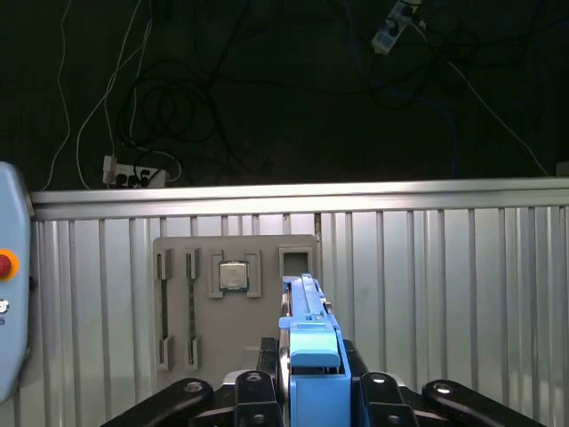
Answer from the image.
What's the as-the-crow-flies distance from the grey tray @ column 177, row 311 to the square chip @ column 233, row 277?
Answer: approx. 8.6 centimetres
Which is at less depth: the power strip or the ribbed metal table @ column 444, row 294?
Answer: the ribbed metal table
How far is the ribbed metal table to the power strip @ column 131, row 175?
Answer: approx. 115.1 centimetres
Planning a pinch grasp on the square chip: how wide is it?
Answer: approx. 3.4 centimetres
